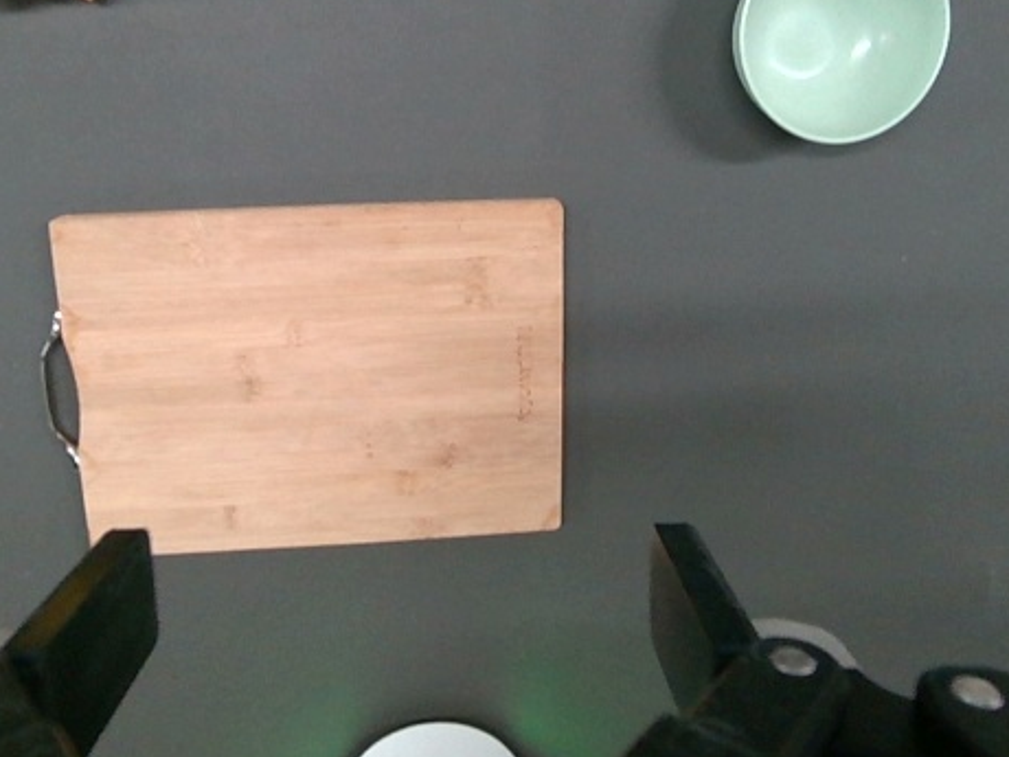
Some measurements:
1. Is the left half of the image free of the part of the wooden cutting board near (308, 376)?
no
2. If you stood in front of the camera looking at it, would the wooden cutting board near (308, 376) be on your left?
no
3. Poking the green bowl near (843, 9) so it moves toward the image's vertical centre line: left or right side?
right
